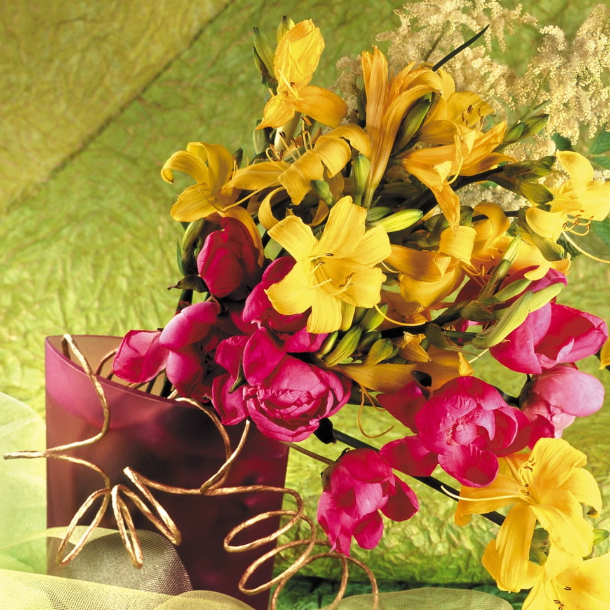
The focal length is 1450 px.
Query: Distance of the yellow lily at (389, 107) from camera < 50 centimetres? Write 1 for yes and 0 for no.
Result: 0
Query: Distance of the gold cord ribbon from camera < 200 centimetres? Write 1 for yes and 0 for no.
Result: 1
Query: Distance of the yellow lily petal at (515, 546) from camera < 50 centimetres? Write 1 for yes and 0 for no.
Result: 0
Query: Distance of the spot at (466, 501) from camera < 200 centimetres? Write 1 for yes and 0 for no.
Result: 1
